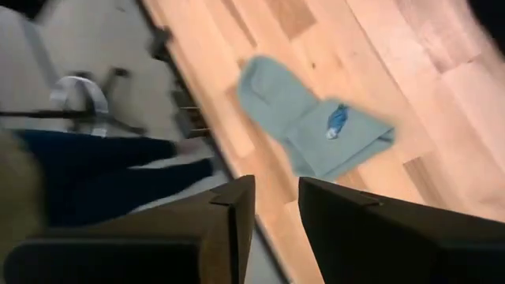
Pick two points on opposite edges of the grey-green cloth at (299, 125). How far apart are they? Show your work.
Real size ~ 21.8 cm
Edges: (237, 90), (363, 161)
Apparent size = sqrt((363 - 237)**2 + (161 - 90)**2) = 145 px
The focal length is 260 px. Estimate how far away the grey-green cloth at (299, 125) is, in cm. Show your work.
Depth = focal length * real size / apparent size = 260 * 21.8 / 145 = 39.1 cm
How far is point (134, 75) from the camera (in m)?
1.551
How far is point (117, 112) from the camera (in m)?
1.643
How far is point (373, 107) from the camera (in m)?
0.341
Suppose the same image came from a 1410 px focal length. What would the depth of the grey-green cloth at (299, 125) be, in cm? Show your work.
Depth = focal length * real size / apparent size = 1410 * 21.8 / 145 = 212.0 cm
